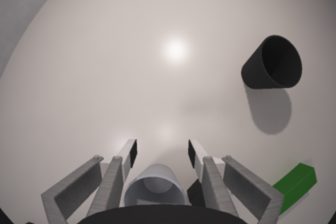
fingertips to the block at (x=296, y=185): 30 cm
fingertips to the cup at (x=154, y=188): 18 cm
